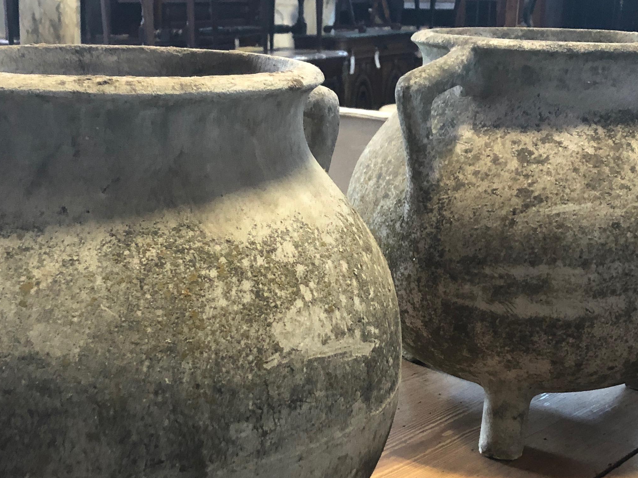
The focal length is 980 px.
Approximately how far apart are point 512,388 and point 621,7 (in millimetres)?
5305

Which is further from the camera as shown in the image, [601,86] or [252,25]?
[252,25]

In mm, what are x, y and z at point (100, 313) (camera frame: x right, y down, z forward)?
(-145, 49, 639)

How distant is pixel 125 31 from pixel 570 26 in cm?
297

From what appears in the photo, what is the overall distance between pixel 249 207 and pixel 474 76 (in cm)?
49

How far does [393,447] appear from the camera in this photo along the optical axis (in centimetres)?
123

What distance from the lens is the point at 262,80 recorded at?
28.8 inches

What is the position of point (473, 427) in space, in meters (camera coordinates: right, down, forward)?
(0.21, 0.25, 1.30)

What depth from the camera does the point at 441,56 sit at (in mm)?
1190

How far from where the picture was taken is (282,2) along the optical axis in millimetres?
6140

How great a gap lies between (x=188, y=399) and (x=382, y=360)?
193 millimetres

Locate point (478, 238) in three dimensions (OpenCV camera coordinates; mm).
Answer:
(176, 0, 1090)

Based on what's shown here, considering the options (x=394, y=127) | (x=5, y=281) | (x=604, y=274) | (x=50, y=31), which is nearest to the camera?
(x=5, y=281)

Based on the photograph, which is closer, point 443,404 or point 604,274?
point 604,274

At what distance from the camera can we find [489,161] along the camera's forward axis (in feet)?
3.62

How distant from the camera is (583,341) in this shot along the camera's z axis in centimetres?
111

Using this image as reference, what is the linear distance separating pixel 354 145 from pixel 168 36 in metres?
4.06

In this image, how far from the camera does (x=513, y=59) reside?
1.11 meters

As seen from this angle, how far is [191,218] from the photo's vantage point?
2.30 feet

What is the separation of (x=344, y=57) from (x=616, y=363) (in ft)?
16.2

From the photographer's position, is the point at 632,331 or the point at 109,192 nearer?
the point at 109,192

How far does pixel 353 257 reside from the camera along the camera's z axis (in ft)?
2.57

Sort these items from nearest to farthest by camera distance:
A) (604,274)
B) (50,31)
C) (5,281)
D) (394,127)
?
(5,281), (604,274), (394,127), (50,31)
